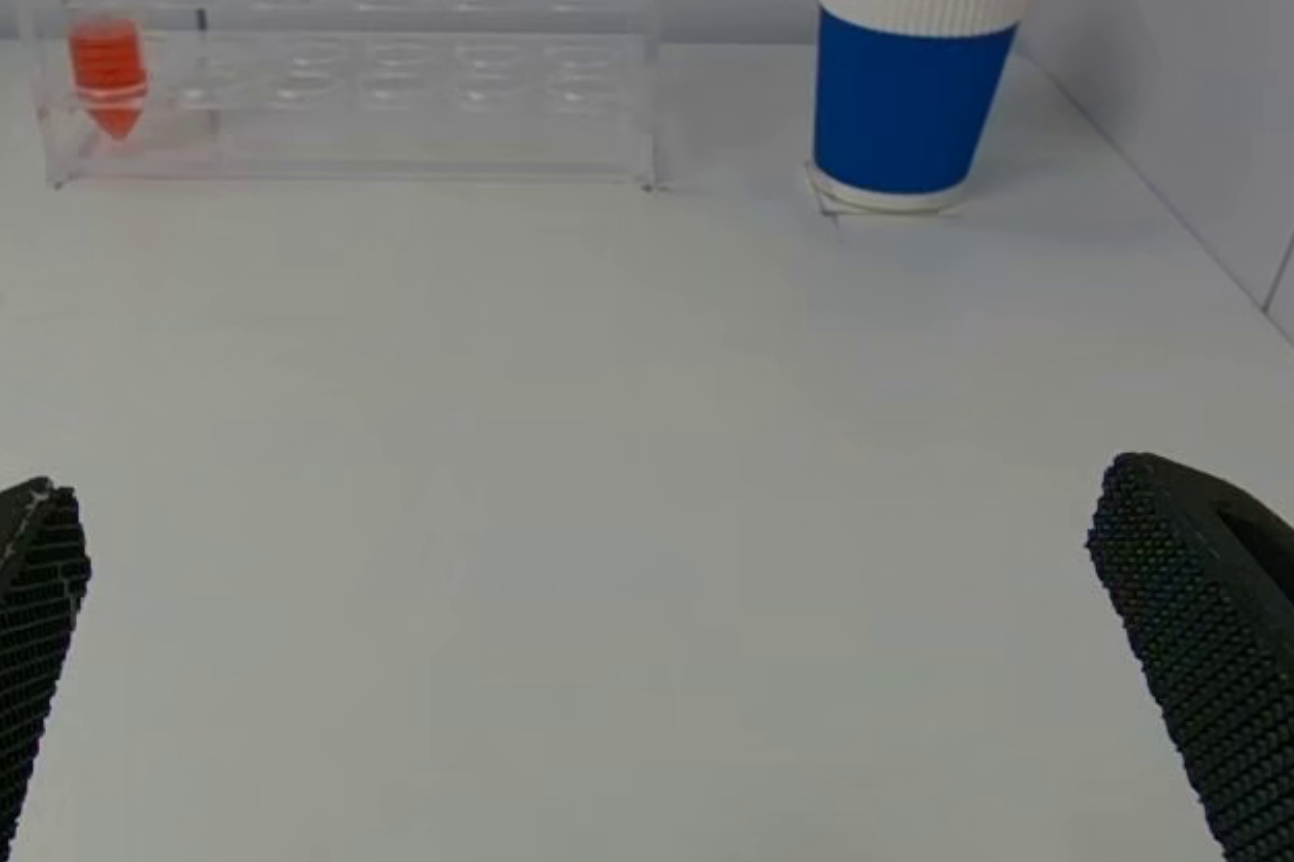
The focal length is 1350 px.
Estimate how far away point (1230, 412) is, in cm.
40.2
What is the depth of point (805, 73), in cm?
62.5
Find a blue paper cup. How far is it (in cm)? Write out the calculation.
Pixel: (920, 23)
Edge pixels: (817, 55), (1002, 65)
Apparent size = sqrt((1002 - 817)**2 + (65 - 55)**2) = 185 px
True size ~ 6.4 cm
Distance = focal length * true size / apparent size = 1350 * 6.4 / 185 = 46.7 cm
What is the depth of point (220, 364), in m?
0.42
